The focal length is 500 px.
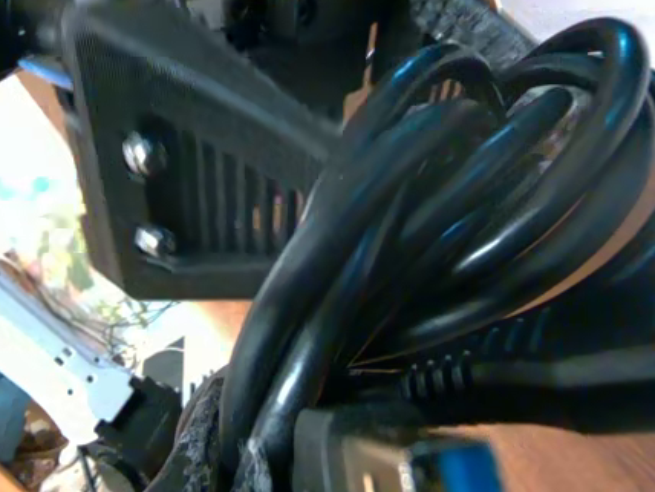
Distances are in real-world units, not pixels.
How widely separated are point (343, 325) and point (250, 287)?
3.4cm

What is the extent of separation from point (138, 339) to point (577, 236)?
9.492ft

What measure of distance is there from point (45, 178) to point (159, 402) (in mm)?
2280

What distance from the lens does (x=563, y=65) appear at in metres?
0.11

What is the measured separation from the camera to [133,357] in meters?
2.61

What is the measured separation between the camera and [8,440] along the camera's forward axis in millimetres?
1562

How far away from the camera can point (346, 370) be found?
8.5 cm

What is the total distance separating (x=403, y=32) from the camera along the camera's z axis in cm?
17.1

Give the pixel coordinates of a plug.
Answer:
[407, 472]

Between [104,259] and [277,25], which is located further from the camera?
[277,25]

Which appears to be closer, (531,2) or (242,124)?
(242,124)

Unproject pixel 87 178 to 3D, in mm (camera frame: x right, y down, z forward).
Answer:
(-49, -14, 98)

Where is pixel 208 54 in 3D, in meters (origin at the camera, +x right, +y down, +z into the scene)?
(-0.021, -0.034, 0.085)

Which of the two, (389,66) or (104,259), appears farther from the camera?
(389,66)

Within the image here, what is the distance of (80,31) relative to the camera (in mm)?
81

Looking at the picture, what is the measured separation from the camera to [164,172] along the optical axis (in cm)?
9.6

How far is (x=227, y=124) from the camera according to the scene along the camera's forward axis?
3.34 inches
